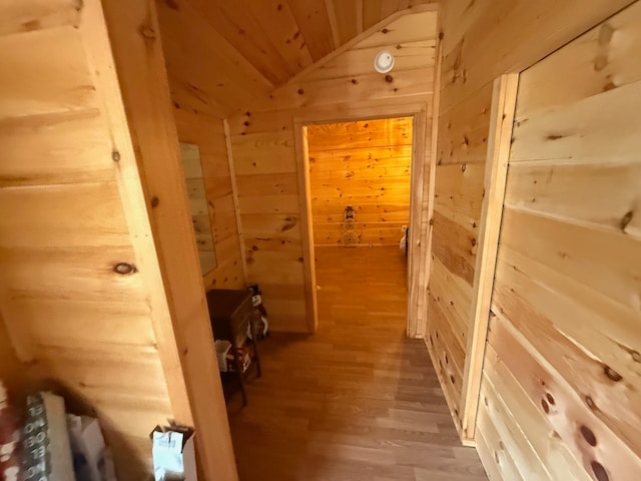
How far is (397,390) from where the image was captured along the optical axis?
1890 mm

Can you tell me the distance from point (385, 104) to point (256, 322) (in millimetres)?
2052

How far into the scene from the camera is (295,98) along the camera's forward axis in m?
2.07

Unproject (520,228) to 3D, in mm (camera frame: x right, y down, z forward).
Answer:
(725, -42, 1011)

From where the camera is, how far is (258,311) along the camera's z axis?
98.5 inches

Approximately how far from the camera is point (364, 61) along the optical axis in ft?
6.34

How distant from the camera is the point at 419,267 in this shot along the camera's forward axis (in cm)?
227

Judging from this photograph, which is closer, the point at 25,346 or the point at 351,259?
the point at 25,346

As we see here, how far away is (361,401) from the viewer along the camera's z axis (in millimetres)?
1817

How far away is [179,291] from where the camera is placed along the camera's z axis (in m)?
0.74

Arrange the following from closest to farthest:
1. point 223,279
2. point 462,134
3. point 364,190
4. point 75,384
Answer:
point 75,384 < point 462,134 < point 223,279 < point 364,190

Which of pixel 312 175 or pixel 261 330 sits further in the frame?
pixel 312 175

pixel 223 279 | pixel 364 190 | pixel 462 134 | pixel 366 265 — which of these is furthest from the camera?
pixel 364 190

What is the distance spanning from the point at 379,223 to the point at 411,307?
2.99 meters

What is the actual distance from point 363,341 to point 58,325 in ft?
6.80

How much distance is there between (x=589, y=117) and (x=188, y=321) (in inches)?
46.8

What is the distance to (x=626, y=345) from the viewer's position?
2.04ft

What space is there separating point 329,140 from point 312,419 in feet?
14.1

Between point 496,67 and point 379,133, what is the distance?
3790 millimetres

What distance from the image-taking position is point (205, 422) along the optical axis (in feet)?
2.95

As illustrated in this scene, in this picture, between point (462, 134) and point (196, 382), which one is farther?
point (462, 134)

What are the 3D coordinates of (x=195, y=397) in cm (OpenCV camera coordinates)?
(-38, 47, 84)

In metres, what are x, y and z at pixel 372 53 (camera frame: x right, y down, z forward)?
(0.35, -1.28, 1.91)
